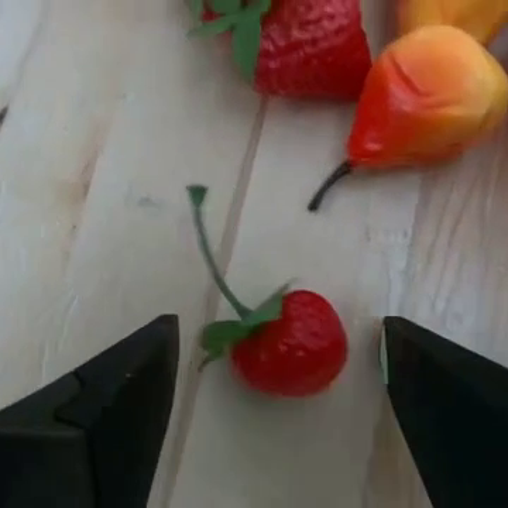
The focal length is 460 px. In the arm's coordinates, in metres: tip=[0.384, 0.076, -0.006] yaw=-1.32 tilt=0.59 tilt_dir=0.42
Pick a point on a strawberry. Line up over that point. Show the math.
Strawberry: at (285, 339)
Spot straight below the gripper: (282, 334)
Error right in the picture ≈ 0.001 m
Error up in the picture ≈ -0.001 m
Picture right, in the arm's axes = (cos(yaw), sin(yaw)) = (cos(-1.32), sin(-1.32)) = (0.248, -0.969)
Picture up, in the arm's axes = (-sin(yaw), cos(yaw)) = (0.969, 0.248)
Move = error right * picture right + error up * picture up = 0.001 * (0.248, -0.969) + (-0.001) * (0.969, 0.248) = (-0.001, -0.001) m
New position = tip + move = (0.384, 0.076) + (-0.001, -0.001) = (0.383, 0.075) m
Length of the move = sqrt((-0.001)^2 + (-0.001)^2) = 0.001 m
Lined up to begin with (within 0.02 m)? 0.001 < 0.02, so yes
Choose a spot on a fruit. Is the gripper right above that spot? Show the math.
Fruit: at (436, 92)
Spot straight below the gripper: (282, 334)
Error right in the picture ≈ 0.033 m
Error up in the picture ≈ 0.048 m
Picture right, in the arm's axes = (cos(yaw), sin(yaw)) = (cos(-1.32), sin(-1.32)) = (0.248, -0.969)
Picture up, in the arm's axes = (-sin(yaw), cos(yaw)) = (0.969, 0.248)
Move = error right * picture right + error up * picture up = 0.033 * (0.248, -0.969) + 0.048 * (0.969, 0.248) = (0.055, -0.020) m
New position = tip + move = (0.384, 0.076) + (0.055, -0.020) = (0.439, 0.056) m
Length of the move = sqrt(0.055^2 + (-0.020)^2) = 0.059 m
Lined up (within 0.02 m)? 0.059 >= 0.02, so no
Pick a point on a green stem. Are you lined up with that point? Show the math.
Green stem: at (198, 191)
Spot straight below the gripper: (282, 334)
Error right in the picture ≈ -0.022 m
Error up in the picture ≈ 0.039 m
Picture right, in the arm's axes = (cos(yaw), sin(yaw)) = (cos(-1.32), sin(-1.32)) = (0.248, -0.969)
Picture up, in the arm's axes = (-sin(yaw), cos(yaw)) = (0.969, 0.248)
Move = error right * picture right + error up * picture up = -0.022 * (0.248, -0.969) + 0.039 * (0.969, 0.248) = (0.032, 0.031) m
New position = tip + move = (0.384, 0.076) + (0.032, 0.031) = (0.416, 0.107) m
Length of the move = sqrt(0.032^2 + 0.031^2) = 0.045 m
Lined up (within 0.02 m)? 0.045 >= 0.02, so no
